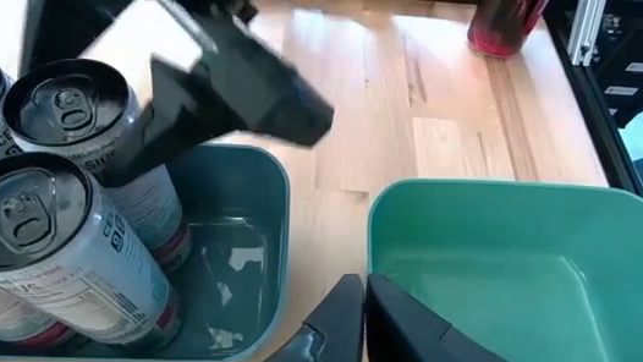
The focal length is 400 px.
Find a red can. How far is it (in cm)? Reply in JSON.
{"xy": [504, 20], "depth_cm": 42.5}
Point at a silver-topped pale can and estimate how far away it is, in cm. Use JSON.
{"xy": [70, 104], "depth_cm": 18.2}
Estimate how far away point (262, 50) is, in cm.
12.8
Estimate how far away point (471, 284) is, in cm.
31.5
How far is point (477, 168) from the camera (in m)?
0.378
